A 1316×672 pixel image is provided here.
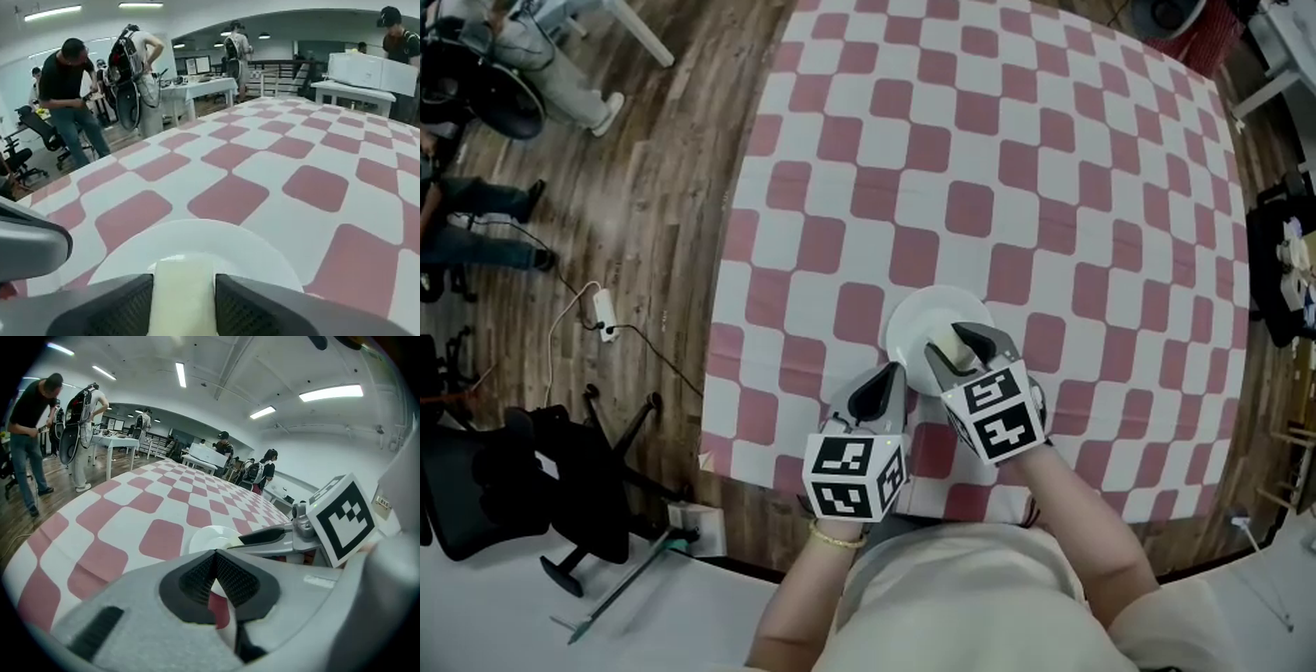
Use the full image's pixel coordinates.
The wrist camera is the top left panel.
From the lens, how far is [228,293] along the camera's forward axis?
8.3cm

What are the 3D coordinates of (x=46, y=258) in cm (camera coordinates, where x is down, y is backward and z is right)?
(4.5, -6.4, -8.4)

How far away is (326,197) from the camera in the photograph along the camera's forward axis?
0.615 ft

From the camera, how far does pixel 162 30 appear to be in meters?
4.50

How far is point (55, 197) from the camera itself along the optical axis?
0.23 m

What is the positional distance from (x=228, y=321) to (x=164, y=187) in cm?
17.6

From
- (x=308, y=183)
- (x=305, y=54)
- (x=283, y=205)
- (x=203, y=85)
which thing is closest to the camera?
(x=283, y=205)

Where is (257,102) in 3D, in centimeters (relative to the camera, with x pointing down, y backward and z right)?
(-23.8, -64.5, 17.4)

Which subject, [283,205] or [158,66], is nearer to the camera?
[283,205]

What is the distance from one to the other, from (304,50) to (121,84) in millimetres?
4632

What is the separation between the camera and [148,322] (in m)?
0.09

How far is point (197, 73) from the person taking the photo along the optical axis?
4.40 m

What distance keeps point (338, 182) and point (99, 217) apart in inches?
11.70

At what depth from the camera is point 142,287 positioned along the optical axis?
0.276 feet

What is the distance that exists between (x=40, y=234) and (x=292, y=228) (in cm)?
18.7

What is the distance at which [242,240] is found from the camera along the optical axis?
0.14 metres

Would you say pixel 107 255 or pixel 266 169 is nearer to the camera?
pixel 107 255
